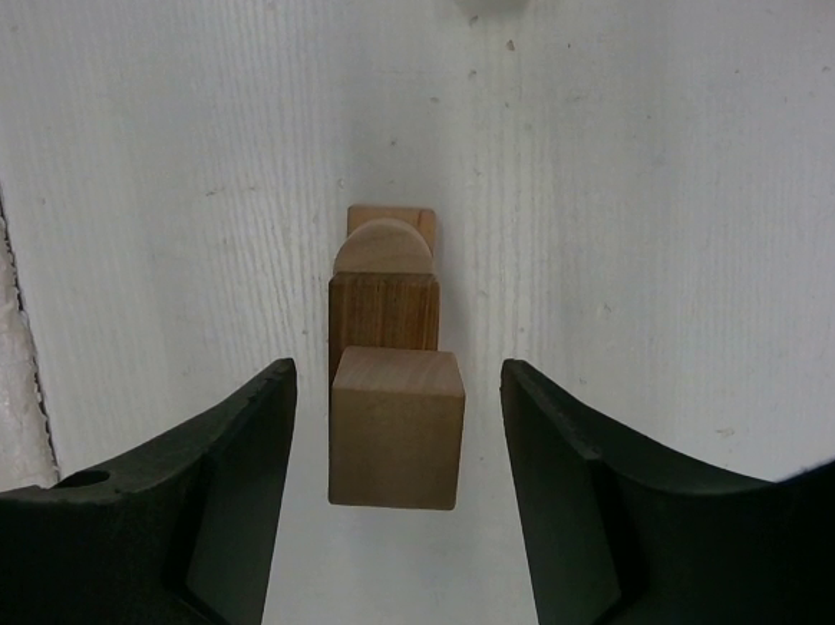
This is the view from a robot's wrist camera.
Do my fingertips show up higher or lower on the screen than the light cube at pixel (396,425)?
higher

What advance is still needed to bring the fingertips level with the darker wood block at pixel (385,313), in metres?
0.010 m

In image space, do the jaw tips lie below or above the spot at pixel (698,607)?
above

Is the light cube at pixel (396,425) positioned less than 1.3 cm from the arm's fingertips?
no

